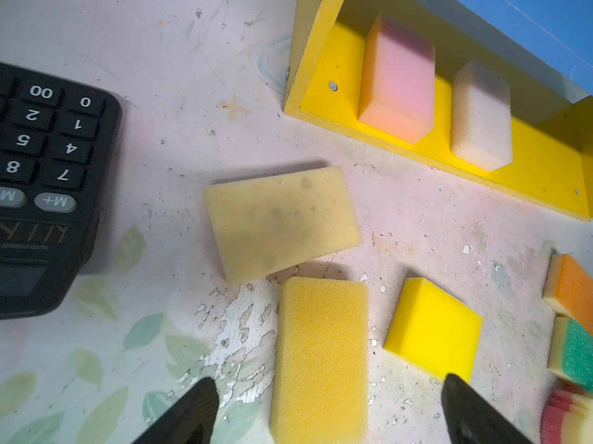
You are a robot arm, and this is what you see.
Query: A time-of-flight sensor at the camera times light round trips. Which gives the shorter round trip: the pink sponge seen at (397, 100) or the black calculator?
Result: the black calculator
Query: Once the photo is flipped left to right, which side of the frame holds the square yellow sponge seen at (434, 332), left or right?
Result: left
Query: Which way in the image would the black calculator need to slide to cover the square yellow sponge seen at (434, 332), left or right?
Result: right
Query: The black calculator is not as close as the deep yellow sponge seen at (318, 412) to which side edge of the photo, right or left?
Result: right
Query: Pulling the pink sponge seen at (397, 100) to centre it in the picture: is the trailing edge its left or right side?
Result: right
